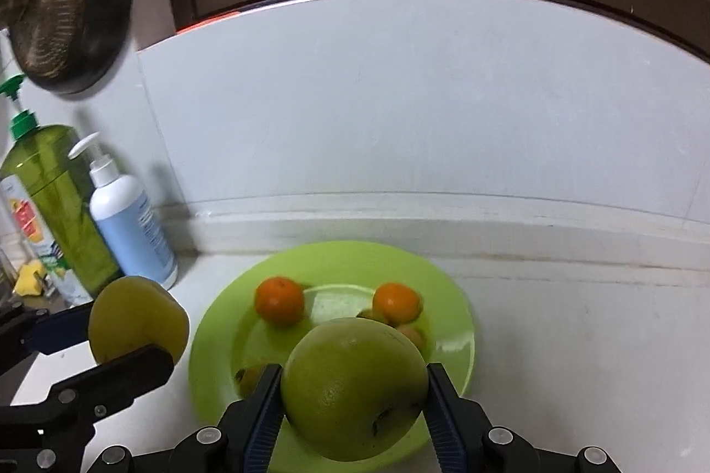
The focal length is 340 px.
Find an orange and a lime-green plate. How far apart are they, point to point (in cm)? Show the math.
Orange: pixel (280, 304), depth ~ 25.6 cm
Lime-green plate: pixel (341, 275), depth ~ 30.5 cm
Offset across the image ~ 5.1 cm
Depth offset = 30.5 - 25.6 = 4.9 cm
Total distance = sqrt(offset across the image**2 + depth offset**2) = sqrt(5.1**2 + 4.9**2) = 7.1 cm
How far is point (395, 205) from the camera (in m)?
0.312
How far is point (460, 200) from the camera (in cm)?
29.7
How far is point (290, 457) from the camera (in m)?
0.184
